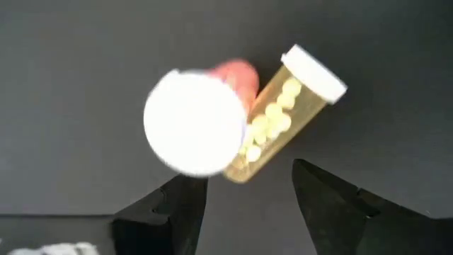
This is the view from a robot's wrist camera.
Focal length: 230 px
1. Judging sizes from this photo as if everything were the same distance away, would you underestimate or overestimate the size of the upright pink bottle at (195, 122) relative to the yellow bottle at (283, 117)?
Overestimate
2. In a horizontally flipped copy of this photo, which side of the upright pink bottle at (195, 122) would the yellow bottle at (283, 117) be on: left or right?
Left
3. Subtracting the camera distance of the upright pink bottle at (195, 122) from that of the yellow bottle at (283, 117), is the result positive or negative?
Positive
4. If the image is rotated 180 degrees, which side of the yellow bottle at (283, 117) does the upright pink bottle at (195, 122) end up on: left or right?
Right
